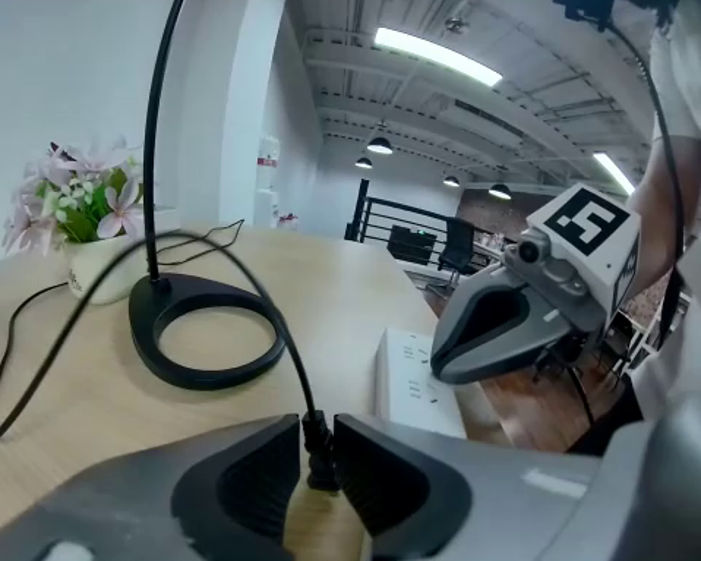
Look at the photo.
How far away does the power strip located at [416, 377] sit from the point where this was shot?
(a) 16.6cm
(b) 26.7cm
a
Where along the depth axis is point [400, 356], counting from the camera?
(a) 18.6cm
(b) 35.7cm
a
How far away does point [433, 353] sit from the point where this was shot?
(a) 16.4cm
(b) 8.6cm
a
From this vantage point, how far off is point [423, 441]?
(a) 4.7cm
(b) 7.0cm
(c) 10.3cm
b
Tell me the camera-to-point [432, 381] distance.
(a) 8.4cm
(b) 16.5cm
b
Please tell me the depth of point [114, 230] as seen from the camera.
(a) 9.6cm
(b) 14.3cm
b
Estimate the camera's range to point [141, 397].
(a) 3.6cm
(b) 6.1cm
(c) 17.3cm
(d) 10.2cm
d
